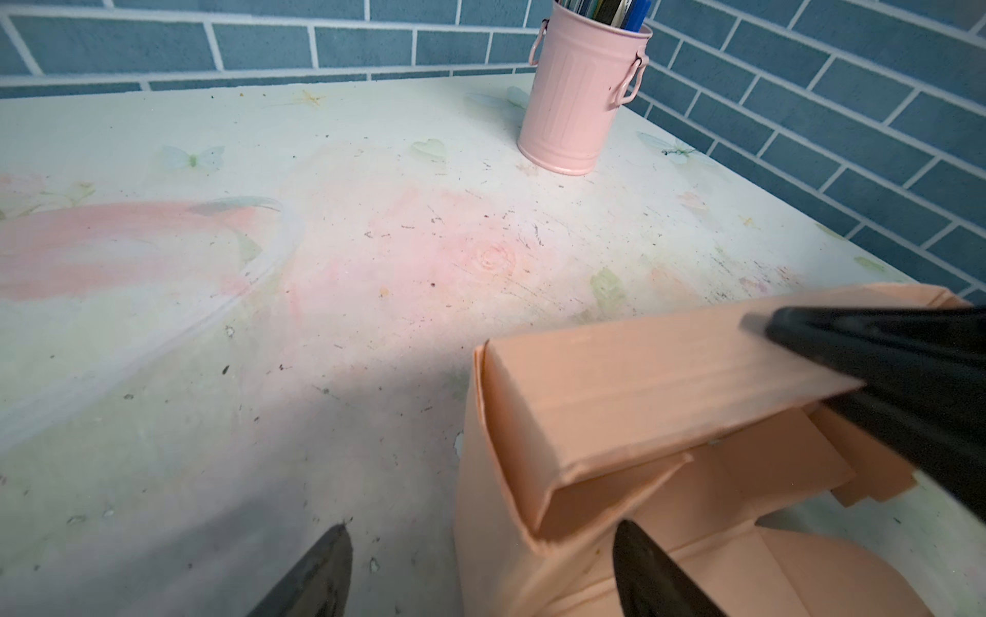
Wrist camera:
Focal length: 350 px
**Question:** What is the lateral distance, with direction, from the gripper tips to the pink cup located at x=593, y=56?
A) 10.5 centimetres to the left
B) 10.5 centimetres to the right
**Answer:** B

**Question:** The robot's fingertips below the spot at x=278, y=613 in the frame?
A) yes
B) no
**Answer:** B

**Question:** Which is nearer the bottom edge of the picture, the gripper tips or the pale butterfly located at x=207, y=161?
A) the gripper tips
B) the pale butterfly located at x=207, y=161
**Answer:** A

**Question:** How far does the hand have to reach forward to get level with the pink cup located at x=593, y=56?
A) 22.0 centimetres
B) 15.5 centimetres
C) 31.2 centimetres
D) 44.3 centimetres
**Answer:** C

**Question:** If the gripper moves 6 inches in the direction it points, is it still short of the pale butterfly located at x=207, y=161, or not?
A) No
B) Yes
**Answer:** B

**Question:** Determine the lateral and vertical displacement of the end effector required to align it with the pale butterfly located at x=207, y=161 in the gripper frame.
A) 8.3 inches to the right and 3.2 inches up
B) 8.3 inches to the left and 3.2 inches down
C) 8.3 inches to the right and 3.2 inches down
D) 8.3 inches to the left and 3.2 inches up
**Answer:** D

